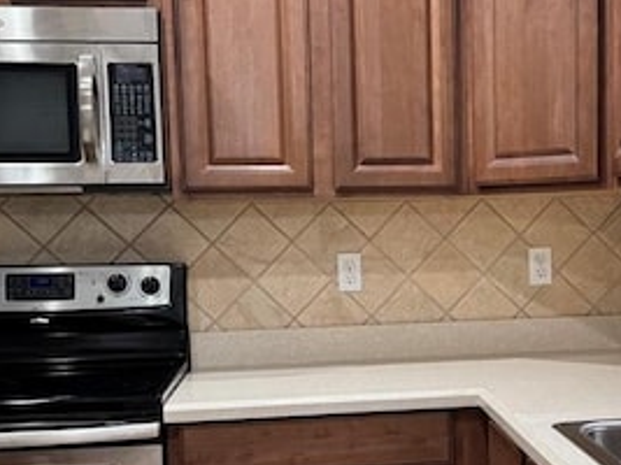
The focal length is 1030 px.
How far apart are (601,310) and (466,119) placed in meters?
0.76

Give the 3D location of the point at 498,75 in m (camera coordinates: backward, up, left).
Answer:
(-2.62, 0.40, -0.48)

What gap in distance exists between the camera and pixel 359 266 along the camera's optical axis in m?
2.99

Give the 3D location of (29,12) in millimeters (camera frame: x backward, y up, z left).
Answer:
(-2561, 512, 651)

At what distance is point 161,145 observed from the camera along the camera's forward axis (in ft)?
8.47

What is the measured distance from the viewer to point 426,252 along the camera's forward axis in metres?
3.00

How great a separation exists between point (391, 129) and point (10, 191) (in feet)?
3.15

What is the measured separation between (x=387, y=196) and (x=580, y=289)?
27.6 inches

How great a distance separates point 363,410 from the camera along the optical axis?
2.38m

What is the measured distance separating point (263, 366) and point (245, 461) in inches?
23.4

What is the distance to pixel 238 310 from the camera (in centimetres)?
299

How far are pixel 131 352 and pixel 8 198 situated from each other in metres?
0.54

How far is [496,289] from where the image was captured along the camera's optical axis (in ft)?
9.85

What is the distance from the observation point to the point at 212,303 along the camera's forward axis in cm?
299

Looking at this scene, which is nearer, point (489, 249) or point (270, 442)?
point (270, 442)

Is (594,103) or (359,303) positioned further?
(359,303)

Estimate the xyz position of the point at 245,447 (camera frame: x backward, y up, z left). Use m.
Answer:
(-2.38, -0.49, 0.15)

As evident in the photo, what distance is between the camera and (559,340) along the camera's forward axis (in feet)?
9.82

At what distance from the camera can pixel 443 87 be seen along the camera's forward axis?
272 centimetres

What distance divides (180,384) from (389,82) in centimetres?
95
